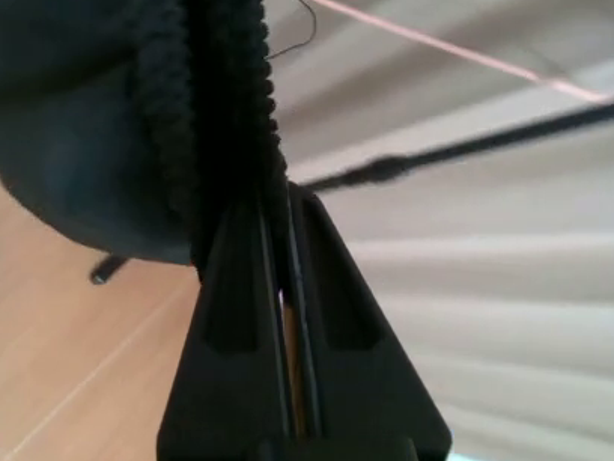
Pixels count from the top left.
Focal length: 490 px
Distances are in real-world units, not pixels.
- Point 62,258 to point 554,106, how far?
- The distance from point 62,258 to point 554,106 is 103.1 centimetres.
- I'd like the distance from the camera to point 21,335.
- From the viewpoint of this photo, point 21,335 is 104.6 centimetres away.
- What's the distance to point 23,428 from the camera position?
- Point 23,428 has a depth from the camera of 103.6 centimetres.
